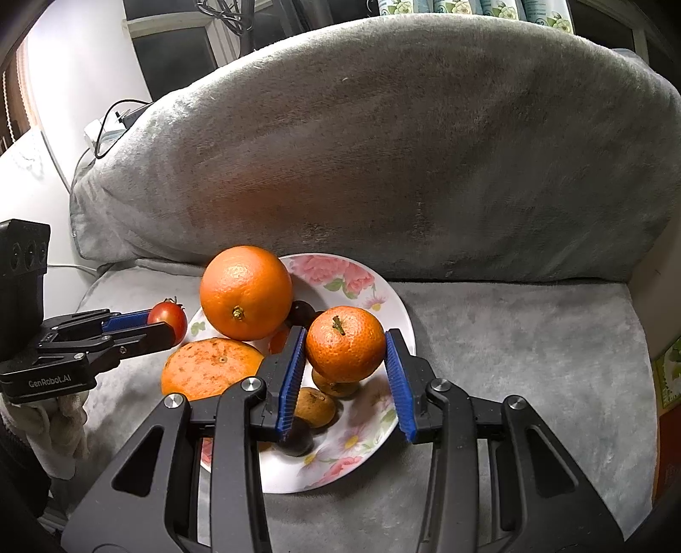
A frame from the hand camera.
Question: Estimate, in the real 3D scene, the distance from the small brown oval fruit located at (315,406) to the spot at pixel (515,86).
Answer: 20.8 cm

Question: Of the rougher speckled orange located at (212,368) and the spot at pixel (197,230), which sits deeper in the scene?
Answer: the spot at pixel (197,230)

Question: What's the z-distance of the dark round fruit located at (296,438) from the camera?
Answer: 11.4 cm

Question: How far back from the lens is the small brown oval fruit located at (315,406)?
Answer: 13.2 cm

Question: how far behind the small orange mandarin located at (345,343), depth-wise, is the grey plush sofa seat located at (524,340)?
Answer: 4.2 cm

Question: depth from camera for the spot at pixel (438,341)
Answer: 16.7 cm

